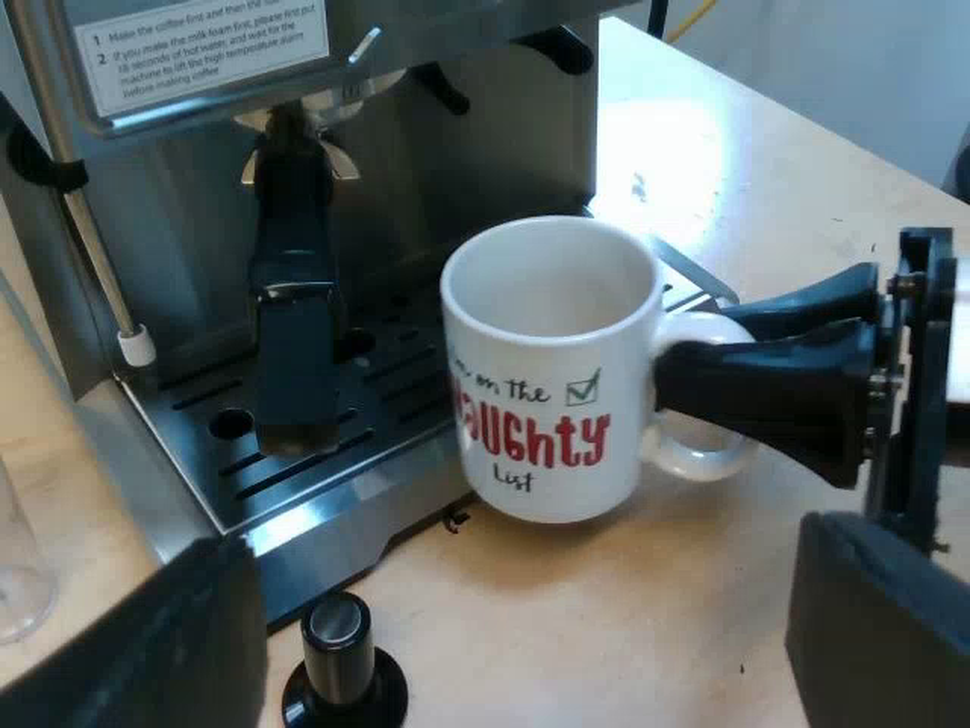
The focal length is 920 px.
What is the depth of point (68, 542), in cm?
42.0
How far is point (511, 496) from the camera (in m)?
0.360
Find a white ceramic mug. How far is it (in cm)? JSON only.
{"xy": [549, 379], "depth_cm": 30.9}
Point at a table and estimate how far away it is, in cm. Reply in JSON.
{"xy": [682, 607], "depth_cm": 41.5}
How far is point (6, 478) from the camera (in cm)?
35.3
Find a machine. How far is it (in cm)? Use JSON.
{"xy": [455, 152], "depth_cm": 46.7}
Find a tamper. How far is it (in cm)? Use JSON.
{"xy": [340, 652], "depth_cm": 31.8}
